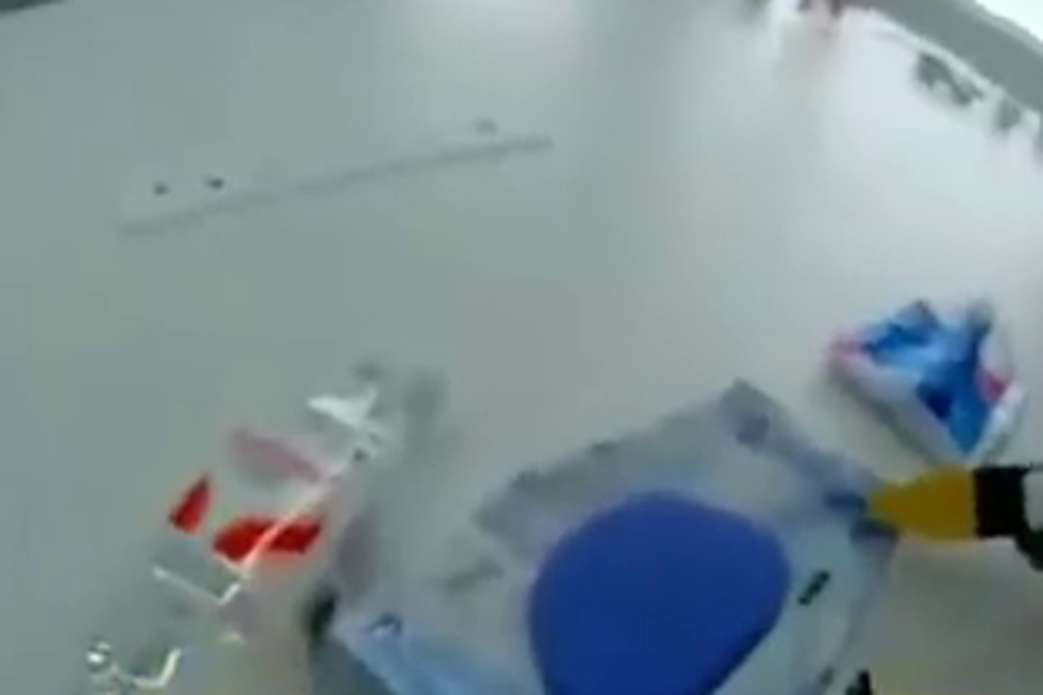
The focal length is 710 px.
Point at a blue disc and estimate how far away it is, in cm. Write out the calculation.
Position in the image: (646, 606)
Edge pixels: (573, 534), (719, 680)
Apparent span = sqrt((719 - 573)^2 + (680 - 534)^2) = 206 px
True span ≈ 7.2 cm
Distance = focal length * true span / apparent span = 710 * 7.2 / 206 = 24.8 cm
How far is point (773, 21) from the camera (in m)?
1.020
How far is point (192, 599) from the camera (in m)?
0.156
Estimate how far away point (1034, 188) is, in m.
0.800
